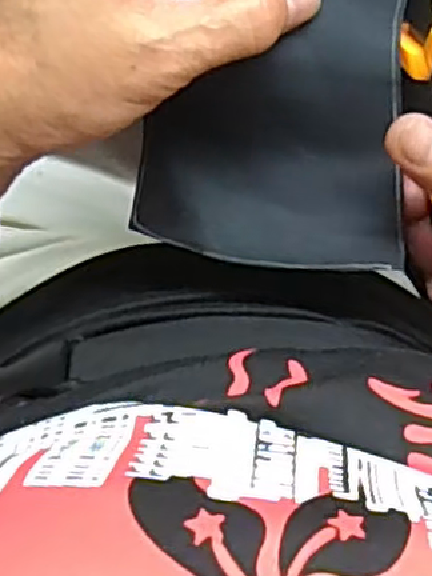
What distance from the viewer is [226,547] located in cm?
19.2

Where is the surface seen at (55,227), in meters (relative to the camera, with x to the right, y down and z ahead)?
(-0.079, -0.031, 0.429)

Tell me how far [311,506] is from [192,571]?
3.2cm

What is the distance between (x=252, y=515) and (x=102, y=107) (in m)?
0.116

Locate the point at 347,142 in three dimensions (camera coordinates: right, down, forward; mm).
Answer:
(44, -49, 276)

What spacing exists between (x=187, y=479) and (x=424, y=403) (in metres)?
0.078

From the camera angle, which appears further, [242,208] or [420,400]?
[242,208]

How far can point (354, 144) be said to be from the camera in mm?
276

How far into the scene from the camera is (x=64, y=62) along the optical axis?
22.9 cm

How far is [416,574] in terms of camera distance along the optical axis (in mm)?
193

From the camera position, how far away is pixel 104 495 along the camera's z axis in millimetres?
201

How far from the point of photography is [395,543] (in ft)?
0.648

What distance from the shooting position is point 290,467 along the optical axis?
219 mm

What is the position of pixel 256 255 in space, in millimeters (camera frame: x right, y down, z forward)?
(14, -12, 296)

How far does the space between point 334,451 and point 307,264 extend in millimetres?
83

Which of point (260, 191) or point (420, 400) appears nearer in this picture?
point (420, 400)

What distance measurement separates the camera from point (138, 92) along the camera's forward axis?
23.6 cm

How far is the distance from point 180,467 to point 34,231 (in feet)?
0.781

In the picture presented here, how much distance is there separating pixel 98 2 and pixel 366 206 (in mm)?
114

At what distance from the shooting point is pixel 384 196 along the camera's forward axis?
0.927 ft
